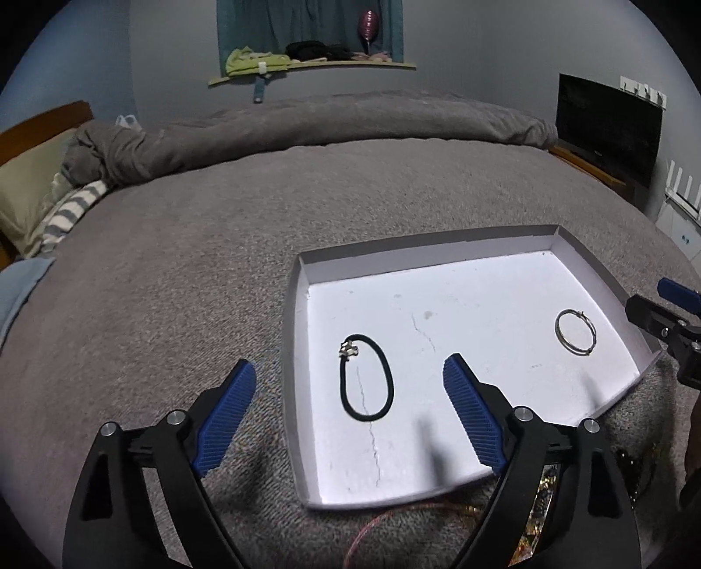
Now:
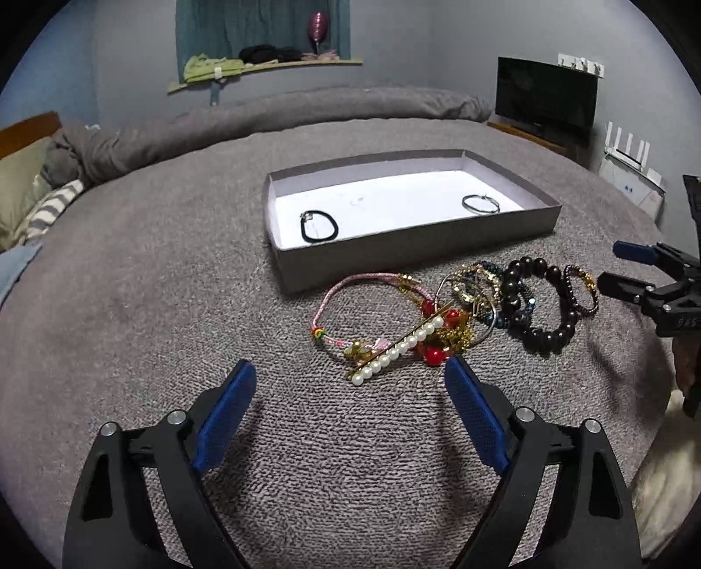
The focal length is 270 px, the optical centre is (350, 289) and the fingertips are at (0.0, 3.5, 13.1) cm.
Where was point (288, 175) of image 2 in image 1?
[326, 258]
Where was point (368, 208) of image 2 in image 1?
[438, 337]
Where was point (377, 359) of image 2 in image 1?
out of view
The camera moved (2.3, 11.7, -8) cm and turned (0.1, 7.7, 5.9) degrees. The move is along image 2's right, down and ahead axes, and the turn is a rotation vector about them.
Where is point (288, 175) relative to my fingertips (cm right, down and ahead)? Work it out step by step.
Same point in image 1: (326, 258)
Lens distortion: too large to triangulate
Depth by eye ~ 30.4 cm
Right of the camera ~ -7.6 cm
Down from the camera ~ -13.9 cm
From the fingertips = (right, down, depth) - fingertips = (-7.6, -13.9, 30.4) - (0.0, 3.5, 13.1) = (-7.6, -17.4, 17.3) cm
Is that point where the fingertips would close? no
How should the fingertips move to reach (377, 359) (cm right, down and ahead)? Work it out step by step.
Same point in image 1: out of view, so can't triangulate
Depth by eye ~ 13.5 cm
Right of the camera = (x - centre x) * depth / focal length = (377 - 350) * 13.5 / 270 = 1.4 cm
Down from the camera = (y - centre y) * depth / focal length = (359 - 289) * 13.5 / 270 = 3.5 cm
From the fingertips = (right, down, depth) - fingertips = (1.4, 3.5, 13.5) - (0.0, 3.5, 13.1) = (1.4, 0.0, 0.4) cm
Is that point where the fingertips would close? yes
